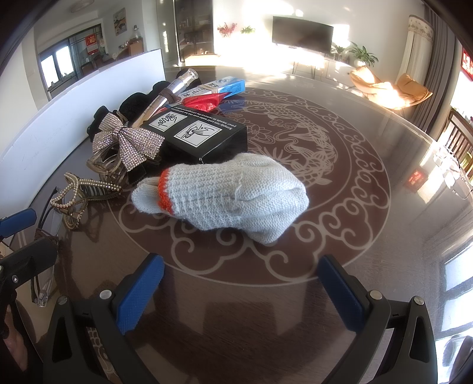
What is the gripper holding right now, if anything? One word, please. Nothing
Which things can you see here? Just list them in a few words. white knit bundle, black box, polka-dot bow, table, television, plants, gripper fingers
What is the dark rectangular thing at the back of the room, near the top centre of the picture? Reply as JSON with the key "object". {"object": "television"}
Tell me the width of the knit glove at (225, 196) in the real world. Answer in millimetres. roughly 44 mm
